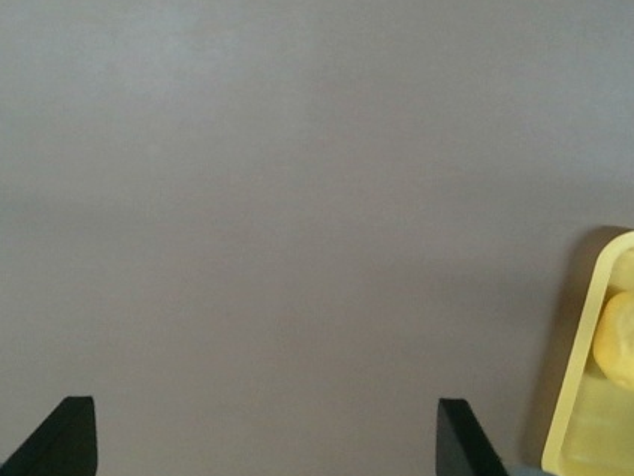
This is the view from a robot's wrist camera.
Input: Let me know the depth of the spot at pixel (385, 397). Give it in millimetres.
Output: ~565 mm
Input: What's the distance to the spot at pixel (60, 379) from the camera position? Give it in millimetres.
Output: ~594 mm
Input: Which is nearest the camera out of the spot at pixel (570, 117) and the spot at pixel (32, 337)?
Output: the spot at pixel (570, 117)
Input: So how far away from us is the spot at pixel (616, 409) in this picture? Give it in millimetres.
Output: ~543 mm
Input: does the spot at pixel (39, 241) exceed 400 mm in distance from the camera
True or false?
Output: true
